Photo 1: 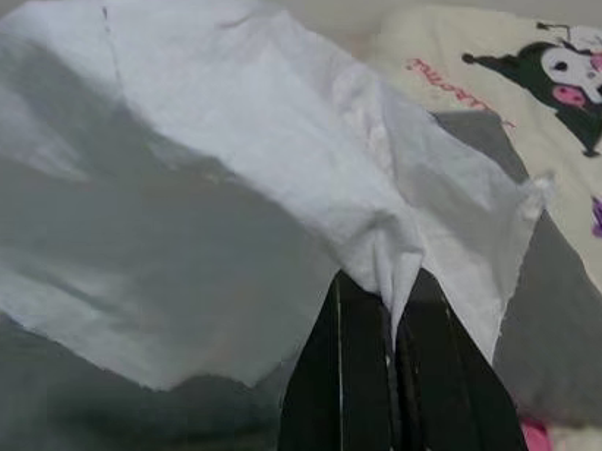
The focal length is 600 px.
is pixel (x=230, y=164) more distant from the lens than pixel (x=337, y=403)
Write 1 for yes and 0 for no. 1
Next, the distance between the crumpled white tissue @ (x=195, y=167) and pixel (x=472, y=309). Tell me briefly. Around 5.9cm, point to point.
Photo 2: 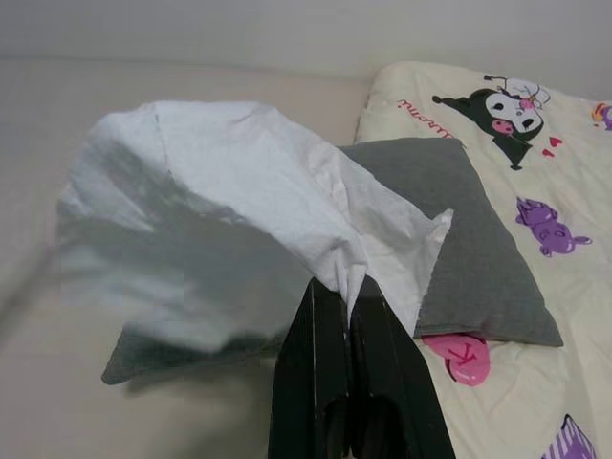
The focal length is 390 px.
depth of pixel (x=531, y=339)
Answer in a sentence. The camera is 38.6cm from pixel (x=531, y=339).
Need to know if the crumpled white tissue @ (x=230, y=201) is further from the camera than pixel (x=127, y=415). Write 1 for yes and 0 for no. 0
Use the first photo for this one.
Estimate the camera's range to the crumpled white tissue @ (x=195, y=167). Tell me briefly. About 10.1cm from the camera.
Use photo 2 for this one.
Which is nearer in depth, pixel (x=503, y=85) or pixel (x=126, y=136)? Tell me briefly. Should be pixel (x=126, y=136).
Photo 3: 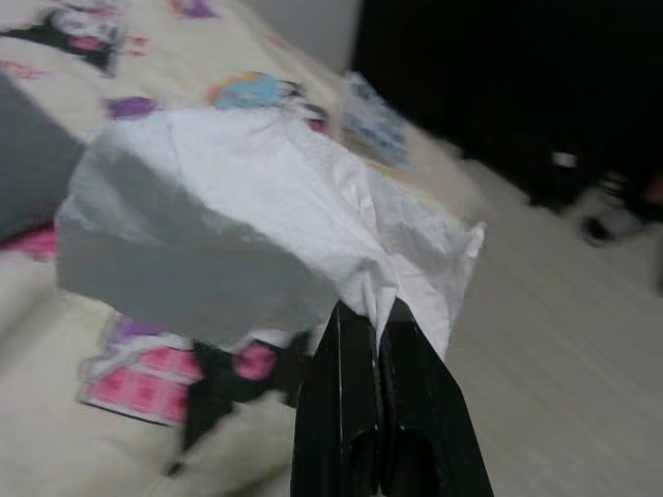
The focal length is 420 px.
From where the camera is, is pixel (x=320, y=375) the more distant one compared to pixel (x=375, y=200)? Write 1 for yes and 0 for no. 0
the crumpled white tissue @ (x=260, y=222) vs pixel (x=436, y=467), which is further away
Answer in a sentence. The farther one is the crumpled white tissue @ (x=260, y=222).
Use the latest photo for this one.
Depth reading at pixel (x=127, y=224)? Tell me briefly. 11.3cm or so.
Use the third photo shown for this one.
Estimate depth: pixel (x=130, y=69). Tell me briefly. 75.3cm, roughly.
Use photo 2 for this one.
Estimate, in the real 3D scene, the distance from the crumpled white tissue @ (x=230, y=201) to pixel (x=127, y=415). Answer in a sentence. I'd say 34.3cm.
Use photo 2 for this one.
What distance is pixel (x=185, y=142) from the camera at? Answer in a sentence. I'd say 9.5cm.
